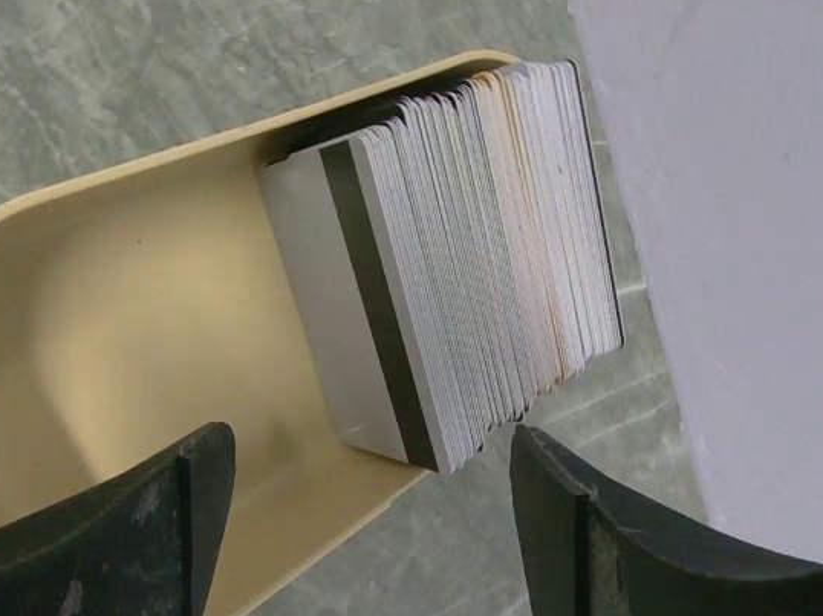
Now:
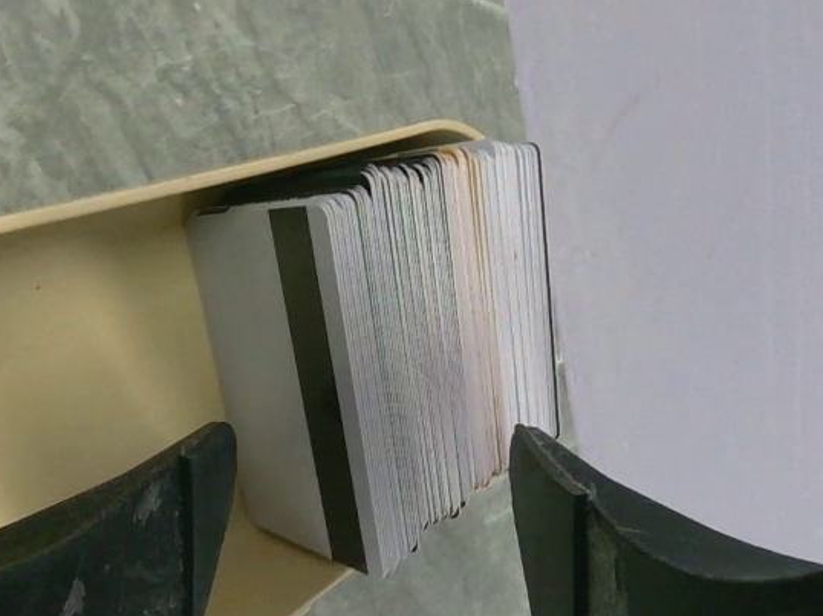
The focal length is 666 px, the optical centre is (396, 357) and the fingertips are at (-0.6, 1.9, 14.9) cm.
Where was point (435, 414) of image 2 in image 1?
[491, 327]
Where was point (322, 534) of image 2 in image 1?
[397, 442]
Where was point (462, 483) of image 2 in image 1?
[524, 390]
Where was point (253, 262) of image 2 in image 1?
[313, 203]
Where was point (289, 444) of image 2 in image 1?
[362, 365]
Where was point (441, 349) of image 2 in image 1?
[490, 267]
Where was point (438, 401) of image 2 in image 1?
[492, 315]
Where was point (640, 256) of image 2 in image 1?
[713, 166]
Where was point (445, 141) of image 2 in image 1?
[482, 69]
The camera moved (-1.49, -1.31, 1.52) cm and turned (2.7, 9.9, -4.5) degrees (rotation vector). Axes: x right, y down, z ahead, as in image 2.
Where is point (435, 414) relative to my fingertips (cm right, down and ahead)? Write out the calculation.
In image 1: (491, 327)
Lens distortion: small
Without the rotation = (491, 327) rotated by (-2.7, -9.9, 4.5) degrees = (376, 362)
Parallax in x = 376 - 435 = -59 px
Pixels from centre = 376 - 396 = -20 px
Depth = (focal length * move right - pixels from centre * move ahead) / parallax = (666 * (-1.49) - (-20) * 1.52) / (-59) = (-992.34 - (-30.4)) / (-59) = -961.94 / (-59) = 16.3 cm
Right of the camera = (x - centre x) * depth / focal length = (435 - 396) * 16.3 / 666 = 1.0 cm
Down from the camera = (y - centre y) * depth / focal length = (414 - 357) * 16.3 / 666 = 1.4 cm
From the fingertips = (right, down, depth) - fingertips = (1.0, 1.4, 16.3) - (-0.6, 1.9, 14.9) = (1.6, -0.5, 1.4) cm
Between the fingers? maybe
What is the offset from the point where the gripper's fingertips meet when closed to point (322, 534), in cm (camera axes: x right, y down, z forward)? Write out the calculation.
In image 1: (397, 442)
Lens distortion: small
Without the rotation = (397, 442) rotated by (-2.7, -9.9, 4.5) degrees = (272, 471)
Parallax in y = 471 - 534 = -63 px
Pixels from centre = 471 - 357 = 114 px
Depth = (focal length * move down - pixels from centre * move ahead) / parallax = (666 * (-1.31) - 114 * 1.52) / (-63) = (-872.46 - 173.28) / (-63) = -1045.74 / (-63) = 16.6 cm
Right of the camera = (x - centre x) * depth / focal length = (322 - 396) * 16.6 / 666 = -1.8 cm
Down from the camera = (y - centre y) * depth / focal length = (534 - 357) * 16.6 / 666 = 4.4 cm
From the fingertips = (right, down, depth) - fingertips = (-1.8, 4.4, 16.6) - (-0.6, 1.9, 14.9) = (-1.2, 2.5, 1.7) cm
Between the fingers? no
